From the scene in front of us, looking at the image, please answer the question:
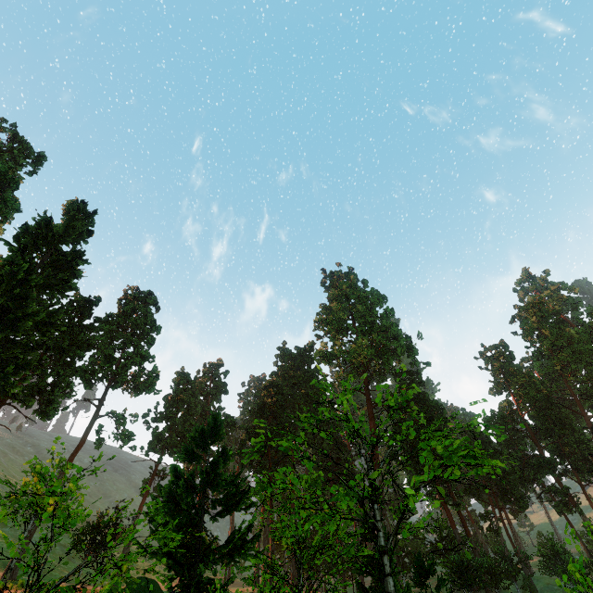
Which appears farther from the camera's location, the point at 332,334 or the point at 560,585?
the point at 332,334

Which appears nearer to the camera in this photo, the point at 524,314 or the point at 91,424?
the point at 91,424

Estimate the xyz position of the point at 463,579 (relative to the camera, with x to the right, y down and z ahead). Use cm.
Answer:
(1588, 2688, 2816)

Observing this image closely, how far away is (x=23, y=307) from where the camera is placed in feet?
77.6

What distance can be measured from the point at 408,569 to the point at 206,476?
1670 inches

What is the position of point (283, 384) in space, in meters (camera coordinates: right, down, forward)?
(-2.49, 16.22, 54.94)

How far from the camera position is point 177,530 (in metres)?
17.8

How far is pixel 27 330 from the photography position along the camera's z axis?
26016 millimetres

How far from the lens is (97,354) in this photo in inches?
1348

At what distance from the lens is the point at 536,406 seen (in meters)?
51.0

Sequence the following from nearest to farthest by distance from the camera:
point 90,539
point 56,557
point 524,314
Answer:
point 90,539 → point 56,557 → point 524,314

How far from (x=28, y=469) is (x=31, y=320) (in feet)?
266

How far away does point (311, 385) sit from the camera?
5528cm

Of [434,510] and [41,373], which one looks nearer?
[41,373]

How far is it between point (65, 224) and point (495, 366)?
70.0 m

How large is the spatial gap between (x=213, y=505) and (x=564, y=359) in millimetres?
58302

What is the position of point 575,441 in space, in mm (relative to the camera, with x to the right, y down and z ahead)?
(41073, 21320, 43594)

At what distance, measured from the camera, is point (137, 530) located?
873cm

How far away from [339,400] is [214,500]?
10784mm

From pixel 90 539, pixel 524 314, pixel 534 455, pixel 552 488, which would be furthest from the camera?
pixel 524 314

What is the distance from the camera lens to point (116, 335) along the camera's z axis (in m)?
34.5

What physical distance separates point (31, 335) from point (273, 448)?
2923 centimetres

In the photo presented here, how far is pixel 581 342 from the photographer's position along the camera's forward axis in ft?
174
